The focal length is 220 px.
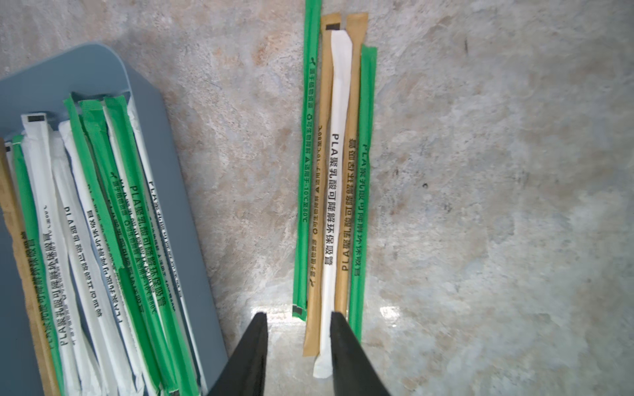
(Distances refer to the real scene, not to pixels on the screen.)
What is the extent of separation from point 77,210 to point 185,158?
101 mm

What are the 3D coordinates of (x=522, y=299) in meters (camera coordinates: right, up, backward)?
(0.153, -0.067, -0.157)

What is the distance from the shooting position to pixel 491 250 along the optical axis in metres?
0.158

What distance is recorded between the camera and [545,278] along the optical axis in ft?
0.508

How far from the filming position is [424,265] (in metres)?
0.164

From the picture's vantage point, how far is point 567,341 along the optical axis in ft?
0.509

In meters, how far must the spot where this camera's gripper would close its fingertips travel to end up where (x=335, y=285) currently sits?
0.076

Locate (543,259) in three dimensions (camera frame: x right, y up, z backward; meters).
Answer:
(0.164, -0.040, -0.154)

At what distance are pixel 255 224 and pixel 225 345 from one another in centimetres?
10.0

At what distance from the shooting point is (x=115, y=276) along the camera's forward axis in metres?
0.184

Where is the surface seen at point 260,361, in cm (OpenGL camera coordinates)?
(-1.5, -4.7, -6.9)

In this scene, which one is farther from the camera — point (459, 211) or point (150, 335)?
point (150, 335)

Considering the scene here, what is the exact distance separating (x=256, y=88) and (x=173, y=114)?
7.3 centimetres

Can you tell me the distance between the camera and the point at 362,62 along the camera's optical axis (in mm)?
163

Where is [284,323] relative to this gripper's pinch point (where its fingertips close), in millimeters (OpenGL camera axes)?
(-19, -44, -85)

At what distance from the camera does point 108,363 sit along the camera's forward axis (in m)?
0.185

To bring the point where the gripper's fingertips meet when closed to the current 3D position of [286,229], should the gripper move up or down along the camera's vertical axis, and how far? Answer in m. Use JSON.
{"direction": "up", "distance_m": 0.027}

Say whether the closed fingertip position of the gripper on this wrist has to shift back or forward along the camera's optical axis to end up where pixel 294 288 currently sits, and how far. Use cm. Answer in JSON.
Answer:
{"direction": "forward", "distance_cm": 8.2}

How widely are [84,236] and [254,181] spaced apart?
0.153m

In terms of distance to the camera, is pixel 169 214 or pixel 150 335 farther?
pixel 150 335

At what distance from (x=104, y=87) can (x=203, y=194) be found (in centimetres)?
10.6

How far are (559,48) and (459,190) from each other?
10.7 centimetres

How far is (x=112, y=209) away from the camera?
17.9cm

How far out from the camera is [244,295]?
183mm

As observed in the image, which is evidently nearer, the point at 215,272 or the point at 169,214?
the point at 169,214
